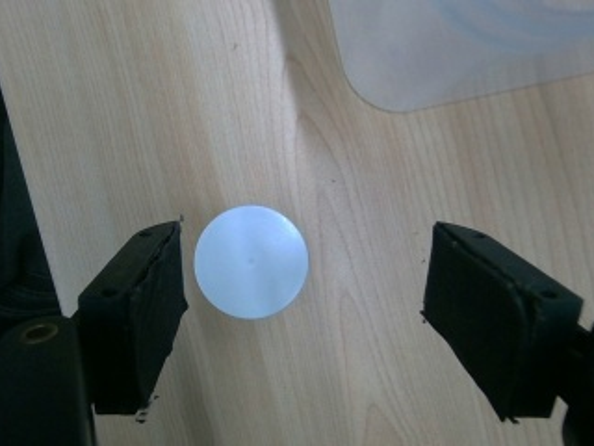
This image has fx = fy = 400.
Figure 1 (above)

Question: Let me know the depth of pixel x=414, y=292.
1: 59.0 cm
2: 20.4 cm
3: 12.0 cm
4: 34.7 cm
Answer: 2

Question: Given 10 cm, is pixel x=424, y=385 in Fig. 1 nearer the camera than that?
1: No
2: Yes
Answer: 1

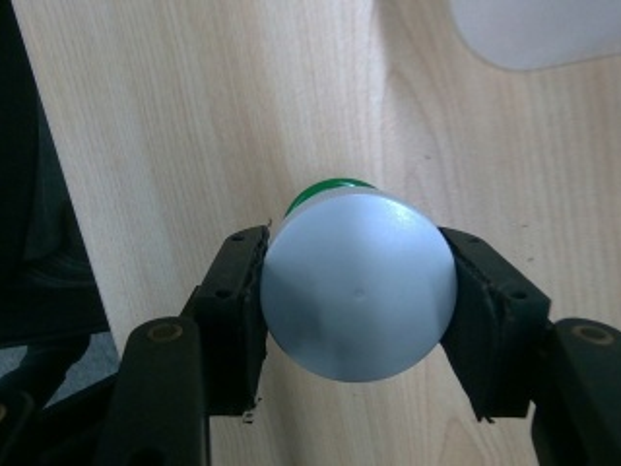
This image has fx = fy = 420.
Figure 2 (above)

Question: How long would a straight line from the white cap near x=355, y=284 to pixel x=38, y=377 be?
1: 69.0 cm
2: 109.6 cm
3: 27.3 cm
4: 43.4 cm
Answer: 4

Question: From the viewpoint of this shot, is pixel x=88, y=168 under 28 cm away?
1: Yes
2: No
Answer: 1

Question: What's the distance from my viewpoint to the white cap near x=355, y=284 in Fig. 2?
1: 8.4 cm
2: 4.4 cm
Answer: 1

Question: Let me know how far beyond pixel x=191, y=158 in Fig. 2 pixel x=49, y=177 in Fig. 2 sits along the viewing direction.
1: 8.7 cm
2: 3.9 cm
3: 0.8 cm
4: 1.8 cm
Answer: 1

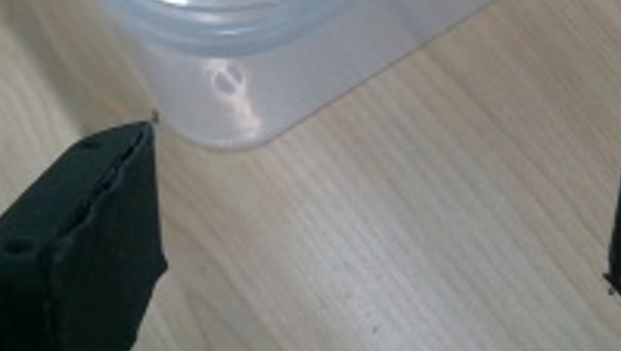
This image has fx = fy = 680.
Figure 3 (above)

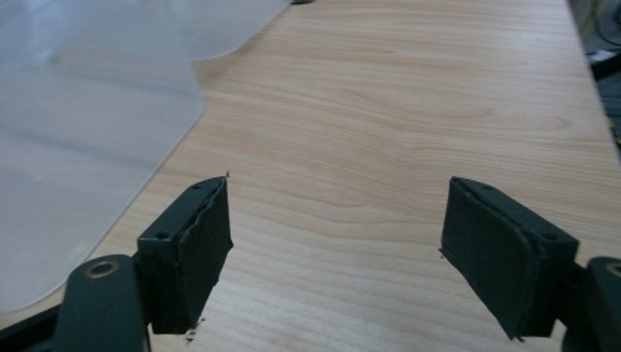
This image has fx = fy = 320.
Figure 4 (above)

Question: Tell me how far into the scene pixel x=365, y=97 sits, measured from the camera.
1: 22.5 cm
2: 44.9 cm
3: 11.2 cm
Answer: 1

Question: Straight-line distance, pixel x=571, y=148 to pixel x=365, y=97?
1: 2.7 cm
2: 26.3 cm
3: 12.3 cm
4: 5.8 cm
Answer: 3

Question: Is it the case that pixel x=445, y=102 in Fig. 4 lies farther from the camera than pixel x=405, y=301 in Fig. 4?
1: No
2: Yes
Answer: 2

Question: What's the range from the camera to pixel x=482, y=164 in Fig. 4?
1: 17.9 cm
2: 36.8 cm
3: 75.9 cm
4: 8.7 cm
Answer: 1

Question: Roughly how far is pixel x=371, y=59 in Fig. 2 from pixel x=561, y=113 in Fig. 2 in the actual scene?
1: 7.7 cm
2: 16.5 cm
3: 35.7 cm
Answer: 1

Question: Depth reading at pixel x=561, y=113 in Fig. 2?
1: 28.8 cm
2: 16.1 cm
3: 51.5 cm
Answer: 2

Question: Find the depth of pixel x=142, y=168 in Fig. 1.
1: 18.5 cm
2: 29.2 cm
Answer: 1

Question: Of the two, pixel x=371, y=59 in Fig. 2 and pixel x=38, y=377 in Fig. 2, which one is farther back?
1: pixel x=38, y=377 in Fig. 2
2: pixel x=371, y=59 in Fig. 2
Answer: 1

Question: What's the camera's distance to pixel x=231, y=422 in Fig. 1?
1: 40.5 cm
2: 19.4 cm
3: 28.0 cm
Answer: 2

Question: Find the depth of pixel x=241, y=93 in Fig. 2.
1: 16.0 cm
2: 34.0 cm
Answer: 1

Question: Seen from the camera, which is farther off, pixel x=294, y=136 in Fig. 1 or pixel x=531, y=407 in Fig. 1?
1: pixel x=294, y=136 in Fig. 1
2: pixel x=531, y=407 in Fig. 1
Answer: 1

